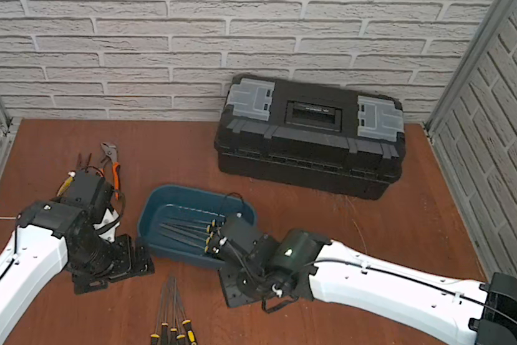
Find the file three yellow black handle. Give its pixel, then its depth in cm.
(173, 334), 86.7 cm
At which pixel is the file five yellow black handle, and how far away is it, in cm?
(191, 340), 85.6 cm
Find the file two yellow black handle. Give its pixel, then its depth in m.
(163, 328), 0.872 m
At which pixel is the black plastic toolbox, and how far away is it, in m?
(320, 138), 0.972 m
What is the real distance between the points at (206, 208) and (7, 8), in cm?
63.7
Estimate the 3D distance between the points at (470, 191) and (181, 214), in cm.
71.3
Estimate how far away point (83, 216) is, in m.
0.598
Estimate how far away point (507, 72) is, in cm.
98.8
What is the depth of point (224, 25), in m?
1.050
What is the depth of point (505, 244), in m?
0.987
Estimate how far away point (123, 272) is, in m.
0.714
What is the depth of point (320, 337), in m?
0.878
